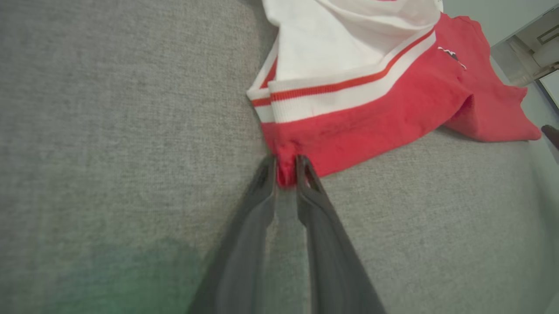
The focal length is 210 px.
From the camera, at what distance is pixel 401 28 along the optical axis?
13.0 centimetres

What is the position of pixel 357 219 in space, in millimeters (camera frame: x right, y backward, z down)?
(40, -108, 35)

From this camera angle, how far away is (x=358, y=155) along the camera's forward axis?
4.62 inches

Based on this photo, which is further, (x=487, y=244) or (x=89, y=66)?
(x=487, y=244)

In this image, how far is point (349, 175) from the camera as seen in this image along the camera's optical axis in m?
0.115

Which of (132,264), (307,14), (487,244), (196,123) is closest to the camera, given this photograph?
(132,264)

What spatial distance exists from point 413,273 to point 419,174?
0.062m

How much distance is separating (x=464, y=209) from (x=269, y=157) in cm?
15.8

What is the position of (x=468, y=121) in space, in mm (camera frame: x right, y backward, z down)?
(154, -168, -24)

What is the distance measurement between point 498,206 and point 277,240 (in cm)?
21.7

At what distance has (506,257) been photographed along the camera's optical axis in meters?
0.167

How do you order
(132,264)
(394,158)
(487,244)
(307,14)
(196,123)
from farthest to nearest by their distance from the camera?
(487,244) → (394,158) → (307,14) → (196,123) → (132,264)

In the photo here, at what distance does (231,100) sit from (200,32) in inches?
1.58

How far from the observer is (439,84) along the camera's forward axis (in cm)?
14.7

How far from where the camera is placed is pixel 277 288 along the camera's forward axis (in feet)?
0.272

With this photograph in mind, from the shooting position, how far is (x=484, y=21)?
0.757 m

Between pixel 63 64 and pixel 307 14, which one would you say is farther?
pixel 307 14

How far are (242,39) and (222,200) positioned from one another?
0.284 feet

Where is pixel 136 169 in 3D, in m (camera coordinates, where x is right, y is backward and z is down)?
(-0.051, -0.075, 0.007)

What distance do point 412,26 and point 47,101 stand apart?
18.7 cm

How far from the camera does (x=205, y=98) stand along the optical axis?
0.310ft

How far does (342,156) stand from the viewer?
11.3cm

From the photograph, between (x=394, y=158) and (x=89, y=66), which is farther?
(x=394, y=158)
